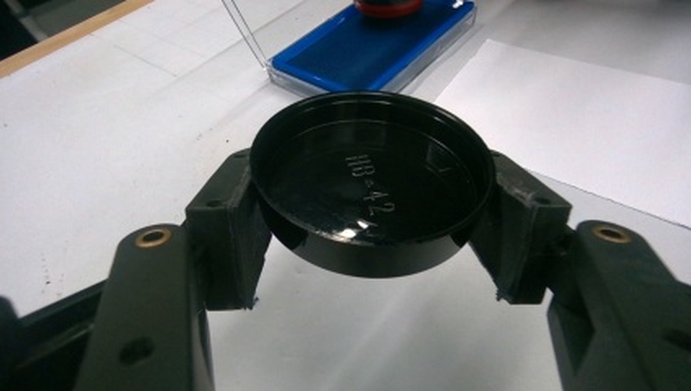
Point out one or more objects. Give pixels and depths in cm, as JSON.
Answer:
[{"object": "round black cap", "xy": [370, 183], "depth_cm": 11.1}]

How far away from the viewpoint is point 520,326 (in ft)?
0.445

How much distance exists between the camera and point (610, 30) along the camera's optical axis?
0.246m

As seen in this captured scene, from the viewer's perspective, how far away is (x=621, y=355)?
2.10 inches

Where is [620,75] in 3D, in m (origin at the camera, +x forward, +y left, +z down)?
(0.215, -0.168, -0.074)

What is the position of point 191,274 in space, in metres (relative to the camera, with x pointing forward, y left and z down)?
(0.066, 0.029, 0.015)

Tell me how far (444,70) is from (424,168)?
151 millimetres

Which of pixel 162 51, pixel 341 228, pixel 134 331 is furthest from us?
pixel 162 51

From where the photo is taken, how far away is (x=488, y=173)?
0.315ft

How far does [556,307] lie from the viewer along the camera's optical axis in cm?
7.8

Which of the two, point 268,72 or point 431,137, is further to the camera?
point 268,72

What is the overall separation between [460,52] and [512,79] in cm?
4.4

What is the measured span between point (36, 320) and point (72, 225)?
16.5cm

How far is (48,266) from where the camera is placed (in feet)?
0.590

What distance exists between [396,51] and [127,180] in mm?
190

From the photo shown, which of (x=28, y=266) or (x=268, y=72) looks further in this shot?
(x=268, y=72)

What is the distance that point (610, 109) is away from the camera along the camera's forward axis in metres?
0.199

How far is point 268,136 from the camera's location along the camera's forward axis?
10.6 cm
